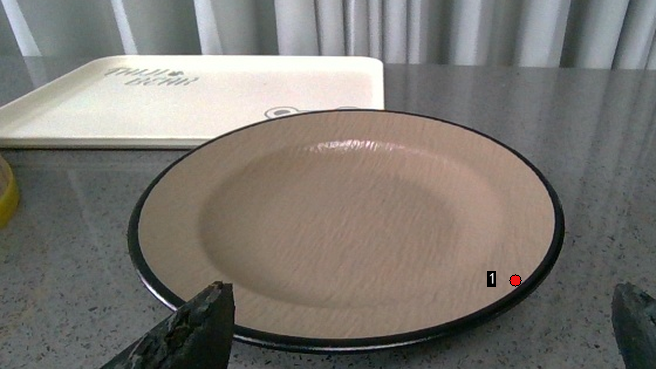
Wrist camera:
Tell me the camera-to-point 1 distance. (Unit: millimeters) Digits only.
195

